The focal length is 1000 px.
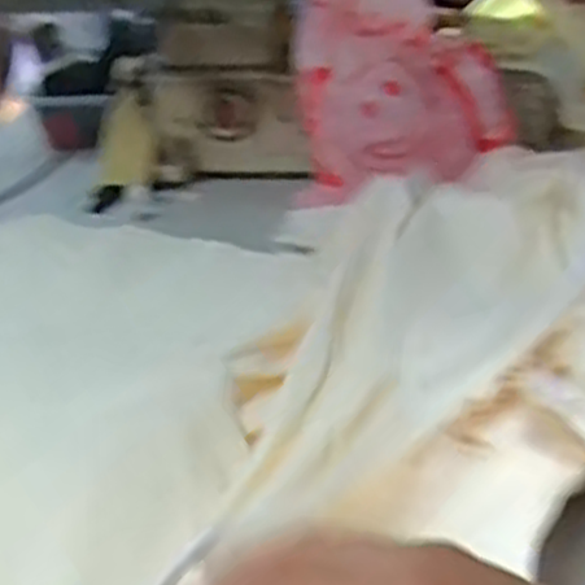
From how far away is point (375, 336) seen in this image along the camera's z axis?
573 millimetres

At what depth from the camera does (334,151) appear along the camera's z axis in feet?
3.08

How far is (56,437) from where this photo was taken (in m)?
0.54

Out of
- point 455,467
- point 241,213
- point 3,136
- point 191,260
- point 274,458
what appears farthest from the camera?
point 3,136

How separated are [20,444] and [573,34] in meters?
0.90

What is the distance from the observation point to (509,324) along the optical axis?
0.60m

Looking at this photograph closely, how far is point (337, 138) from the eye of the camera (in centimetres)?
93.9

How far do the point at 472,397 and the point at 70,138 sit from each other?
0.86 metres

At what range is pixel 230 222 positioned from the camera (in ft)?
3.40

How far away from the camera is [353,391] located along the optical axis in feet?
1.75

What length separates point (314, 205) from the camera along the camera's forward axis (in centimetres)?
99.6

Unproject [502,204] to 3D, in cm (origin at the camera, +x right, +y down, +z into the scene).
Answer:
(13.6, -5.7, 65.6)

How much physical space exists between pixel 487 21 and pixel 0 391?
0.75 m

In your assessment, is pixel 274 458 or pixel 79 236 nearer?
pixel 274 458

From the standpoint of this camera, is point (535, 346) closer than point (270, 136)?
Yes

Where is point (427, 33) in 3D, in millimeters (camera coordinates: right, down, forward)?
(124, -238, 946)

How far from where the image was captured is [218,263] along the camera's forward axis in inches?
30.87

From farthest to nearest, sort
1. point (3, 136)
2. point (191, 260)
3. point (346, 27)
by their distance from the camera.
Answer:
point (3, 136)
point (346, 27)
point (191, 260)

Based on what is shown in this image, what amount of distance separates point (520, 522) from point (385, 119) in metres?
0.52

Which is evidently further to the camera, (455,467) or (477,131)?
(477,131)

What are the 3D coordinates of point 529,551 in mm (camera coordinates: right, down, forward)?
(122, 133, 505)

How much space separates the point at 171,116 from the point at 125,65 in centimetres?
9.5

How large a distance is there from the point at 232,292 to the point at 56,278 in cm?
13.4
